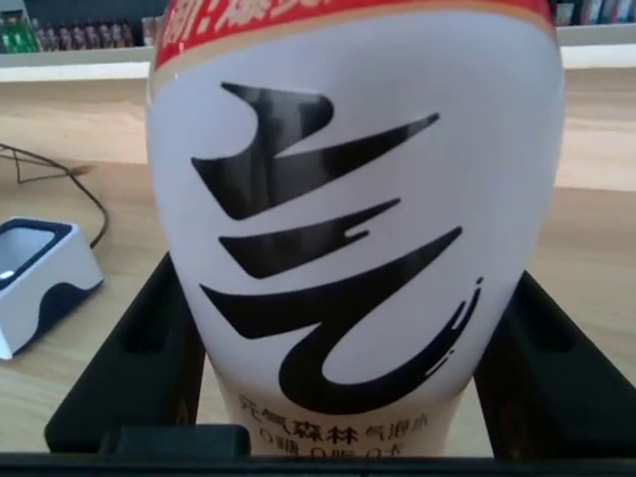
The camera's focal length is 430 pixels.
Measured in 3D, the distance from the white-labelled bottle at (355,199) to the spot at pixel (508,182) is 2.4 cm.
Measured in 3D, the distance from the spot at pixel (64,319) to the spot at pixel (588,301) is 41.7 cm.
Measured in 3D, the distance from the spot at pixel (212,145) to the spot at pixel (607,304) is 35.9 cm.
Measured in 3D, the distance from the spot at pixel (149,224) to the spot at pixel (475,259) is 47.2 cm.
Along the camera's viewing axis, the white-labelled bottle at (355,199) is 6.2 cm out.
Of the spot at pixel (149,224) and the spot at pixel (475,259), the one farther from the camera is the spot at pixel (149,224).
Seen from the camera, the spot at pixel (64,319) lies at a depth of 35.3 cm.
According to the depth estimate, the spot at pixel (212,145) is 6.3 cm from the camera.
